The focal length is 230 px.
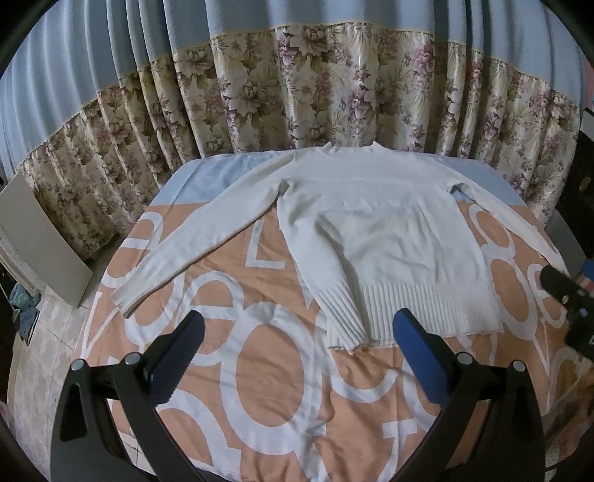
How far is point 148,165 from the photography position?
31.99 inches

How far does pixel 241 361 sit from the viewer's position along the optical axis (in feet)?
0.806

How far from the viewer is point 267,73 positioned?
0.655 metres

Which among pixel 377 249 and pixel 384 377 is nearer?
pixel 384 377

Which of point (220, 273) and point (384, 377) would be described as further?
point (220, 273)

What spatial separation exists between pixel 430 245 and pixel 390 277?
105 mm

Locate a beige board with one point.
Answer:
[41, 245]

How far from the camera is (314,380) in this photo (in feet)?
0.739

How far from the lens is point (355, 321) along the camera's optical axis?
24.8 centimetres

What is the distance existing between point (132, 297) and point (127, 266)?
88 mm

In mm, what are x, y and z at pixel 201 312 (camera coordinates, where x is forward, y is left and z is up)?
(297, 138, -99)

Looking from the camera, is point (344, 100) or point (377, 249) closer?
point (377, 249)

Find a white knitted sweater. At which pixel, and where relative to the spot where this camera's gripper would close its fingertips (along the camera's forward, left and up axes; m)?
(379,230), offset (0.233, -0.136, 0.056)

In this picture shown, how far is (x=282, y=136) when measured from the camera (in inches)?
33.52

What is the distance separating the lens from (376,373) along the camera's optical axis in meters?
0.221

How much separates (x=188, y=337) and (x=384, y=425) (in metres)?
0.227

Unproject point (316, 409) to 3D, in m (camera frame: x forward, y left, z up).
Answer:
(0.200, -0.020, -0.182)

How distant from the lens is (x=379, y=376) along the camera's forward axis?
218 millimetres

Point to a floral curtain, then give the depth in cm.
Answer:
(334, 93), 68.9 cm

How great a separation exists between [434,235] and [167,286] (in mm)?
465
